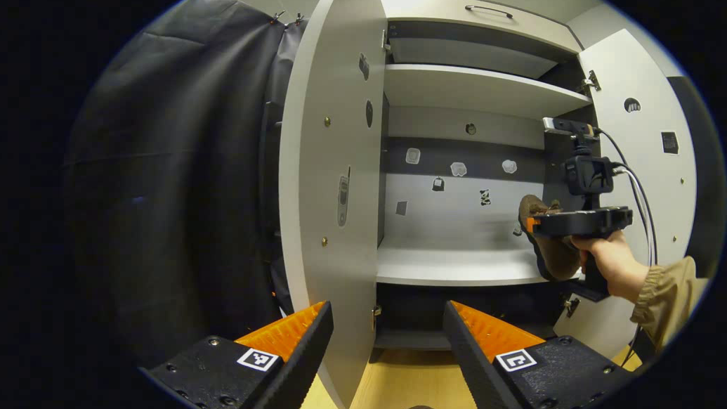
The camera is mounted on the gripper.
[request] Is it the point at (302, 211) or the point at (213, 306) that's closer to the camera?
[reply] I'd say the point at (302, 211).
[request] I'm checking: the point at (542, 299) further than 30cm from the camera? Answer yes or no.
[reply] Yes
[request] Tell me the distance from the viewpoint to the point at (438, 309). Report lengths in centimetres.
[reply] 52.0cm, roughly.
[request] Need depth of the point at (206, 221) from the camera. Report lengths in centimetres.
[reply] 49.0cm or so.
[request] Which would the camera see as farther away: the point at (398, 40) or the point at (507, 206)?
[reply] The point at (507, 206).
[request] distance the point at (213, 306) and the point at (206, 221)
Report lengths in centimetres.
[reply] 27.5cm or so.
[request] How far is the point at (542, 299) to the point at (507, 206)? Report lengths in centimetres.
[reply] ~33.7cm
